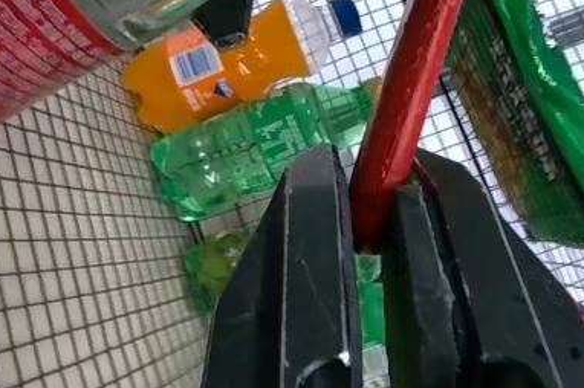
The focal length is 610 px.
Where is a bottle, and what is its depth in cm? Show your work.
Position in the image: (184, 80)
Endpoints: (140, 97), (357, 10)
Size in pixels = √((357 − 140)² + (97 − 10)²) = 234 px
True size ≈ 16.4 cm
Distance from the camera = focal length × true size / size in pixels = 610 × 16.4 / 234 = 42.8 cm
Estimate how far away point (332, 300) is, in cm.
6.5
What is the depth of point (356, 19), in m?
0.44
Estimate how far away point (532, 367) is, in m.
0.06
